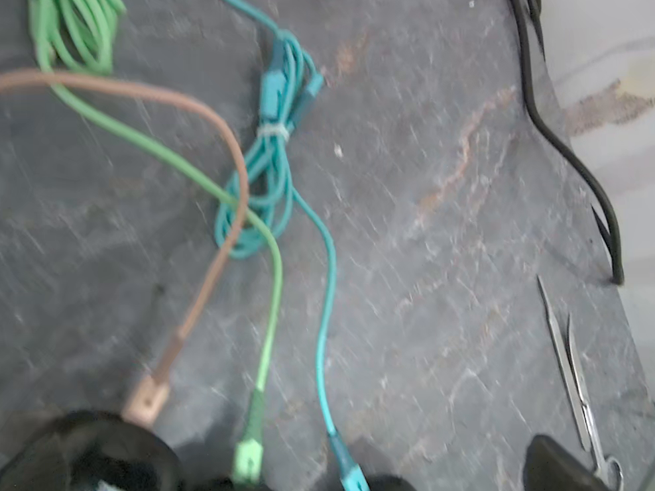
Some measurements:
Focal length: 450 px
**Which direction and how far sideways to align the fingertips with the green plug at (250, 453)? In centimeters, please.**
For the green plug at (250, 453): 2 centimeters to the left.

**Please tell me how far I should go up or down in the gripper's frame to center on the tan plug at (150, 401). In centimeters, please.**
The up/down offset of the tan plug at (150, 401) from the tool axis, in the end effector's frame, is 4 centimeters down.

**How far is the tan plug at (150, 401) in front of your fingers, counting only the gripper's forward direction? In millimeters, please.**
Estimated 48 millimeters.

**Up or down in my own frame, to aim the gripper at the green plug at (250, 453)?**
To aim directly at the green plug at (250, 453), the end effector must shift, in its own frame, down.

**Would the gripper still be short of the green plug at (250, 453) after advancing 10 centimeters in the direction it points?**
No.

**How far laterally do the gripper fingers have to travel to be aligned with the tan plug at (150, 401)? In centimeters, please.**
From here, 5 centimeters to the left.

